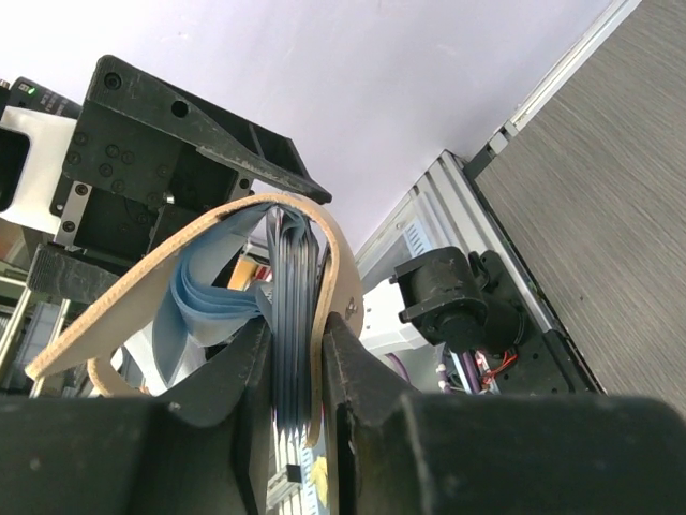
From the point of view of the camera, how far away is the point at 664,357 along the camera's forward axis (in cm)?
39.3

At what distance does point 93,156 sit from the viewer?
21.2 centimetres

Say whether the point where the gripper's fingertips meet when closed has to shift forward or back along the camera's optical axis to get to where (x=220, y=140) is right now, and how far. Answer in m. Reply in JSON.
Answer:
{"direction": "forward", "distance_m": 0.051}

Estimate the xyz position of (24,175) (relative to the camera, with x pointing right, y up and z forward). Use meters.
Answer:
(-0.152, 0.039, 0.209)

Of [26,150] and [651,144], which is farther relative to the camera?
[651,144]

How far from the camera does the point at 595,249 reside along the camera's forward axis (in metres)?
0.47

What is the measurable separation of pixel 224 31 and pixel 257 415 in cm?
57.3

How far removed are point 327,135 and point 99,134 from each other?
19.22 inches

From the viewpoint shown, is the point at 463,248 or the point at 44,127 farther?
the point at 463,248

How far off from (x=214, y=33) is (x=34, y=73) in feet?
0.75

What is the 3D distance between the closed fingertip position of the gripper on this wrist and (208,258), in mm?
38

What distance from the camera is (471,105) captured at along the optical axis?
681 millimetres

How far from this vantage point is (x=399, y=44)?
1.970ft

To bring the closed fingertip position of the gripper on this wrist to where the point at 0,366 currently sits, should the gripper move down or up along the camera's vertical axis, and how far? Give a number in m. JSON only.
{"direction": "down", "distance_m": 0.783}

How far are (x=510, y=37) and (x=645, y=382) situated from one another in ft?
1.47

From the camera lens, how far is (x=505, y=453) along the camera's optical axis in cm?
3.2

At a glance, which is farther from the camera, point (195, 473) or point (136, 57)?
point (136, 57)

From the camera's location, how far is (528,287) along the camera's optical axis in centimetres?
52.3

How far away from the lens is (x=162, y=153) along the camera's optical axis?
0.23 meters

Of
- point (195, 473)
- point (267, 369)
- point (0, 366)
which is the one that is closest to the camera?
point (195, 473)

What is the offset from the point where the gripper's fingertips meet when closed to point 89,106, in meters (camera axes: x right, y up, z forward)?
(-0.103, 0.090, 0.058)

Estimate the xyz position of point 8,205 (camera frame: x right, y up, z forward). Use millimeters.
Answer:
(-159, 25, 206)

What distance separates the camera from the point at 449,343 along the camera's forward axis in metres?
0.46

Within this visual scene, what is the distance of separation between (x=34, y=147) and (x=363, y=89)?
493 millimetres

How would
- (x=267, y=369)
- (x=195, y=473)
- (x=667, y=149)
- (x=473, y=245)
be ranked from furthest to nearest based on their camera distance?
(x=473, y=245) > (x=667, y=149) > (x=267, y=369) > (x=195, y=473)

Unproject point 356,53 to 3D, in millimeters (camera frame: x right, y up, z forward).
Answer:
(16, 261, 598)

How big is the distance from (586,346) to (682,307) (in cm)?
8.3
